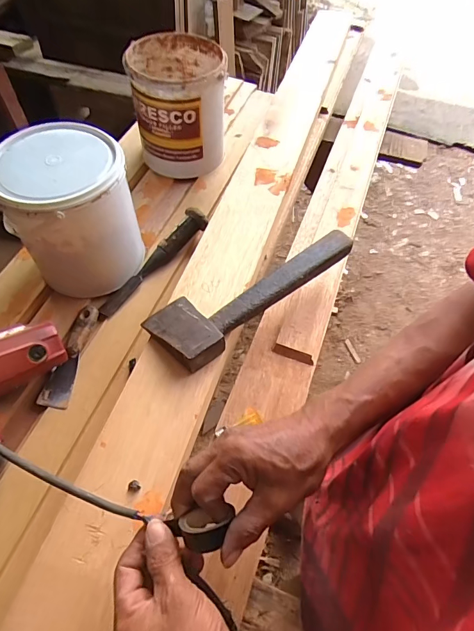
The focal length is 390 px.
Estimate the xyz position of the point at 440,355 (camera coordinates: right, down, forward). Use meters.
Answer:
(0.179, 0.035, 0.339)

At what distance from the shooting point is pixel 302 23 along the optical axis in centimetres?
198.9

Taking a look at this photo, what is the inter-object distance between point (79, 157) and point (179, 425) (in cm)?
38.2

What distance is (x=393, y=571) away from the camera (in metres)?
0.269

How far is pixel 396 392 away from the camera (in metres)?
0.338

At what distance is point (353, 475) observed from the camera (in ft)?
1.118

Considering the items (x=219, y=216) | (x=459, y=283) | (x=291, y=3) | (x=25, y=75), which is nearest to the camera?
(x=219, y=216)

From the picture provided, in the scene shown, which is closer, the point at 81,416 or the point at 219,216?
the point at 81,416

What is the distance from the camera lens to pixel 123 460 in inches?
17.46

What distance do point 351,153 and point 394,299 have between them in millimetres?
959

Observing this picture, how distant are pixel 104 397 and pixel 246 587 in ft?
0.981

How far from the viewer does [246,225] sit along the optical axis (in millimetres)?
654

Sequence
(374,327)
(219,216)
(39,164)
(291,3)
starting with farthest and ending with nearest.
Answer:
(291,3)
(374,327)
(219,216)
(39,164)

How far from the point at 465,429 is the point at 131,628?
27.5 cm

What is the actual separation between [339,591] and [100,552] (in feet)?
0.773

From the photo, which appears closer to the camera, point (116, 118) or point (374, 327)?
point (116, 118)

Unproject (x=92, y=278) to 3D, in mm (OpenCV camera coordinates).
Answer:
(-220, -57, 588)

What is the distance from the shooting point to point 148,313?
636 millimetres

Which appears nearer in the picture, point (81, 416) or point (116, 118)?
point (81, 416)

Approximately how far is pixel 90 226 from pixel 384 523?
18.45 inches

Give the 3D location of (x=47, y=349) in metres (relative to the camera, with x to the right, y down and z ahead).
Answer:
(-0.242, 0.043, 0.494)

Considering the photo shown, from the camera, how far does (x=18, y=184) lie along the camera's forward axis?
1.592 ft

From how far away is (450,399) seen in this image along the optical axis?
0.842 feet
